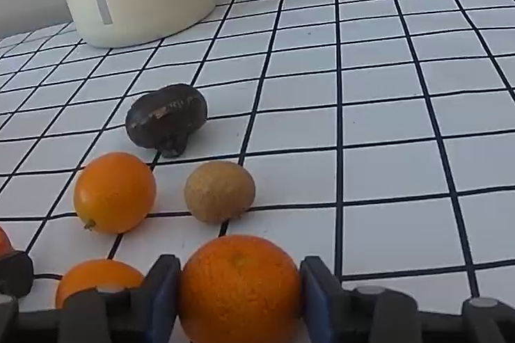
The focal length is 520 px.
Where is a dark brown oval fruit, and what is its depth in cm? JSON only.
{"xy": [166, 117], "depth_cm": 24.5}
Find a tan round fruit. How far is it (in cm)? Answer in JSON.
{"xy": [220, 189], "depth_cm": 19.9}
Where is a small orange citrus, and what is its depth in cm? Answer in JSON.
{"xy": [239, 286], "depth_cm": 11.8}
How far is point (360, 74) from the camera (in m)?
0.290
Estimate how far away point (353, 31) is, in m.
0.344
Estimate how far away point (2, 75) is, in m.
0.432
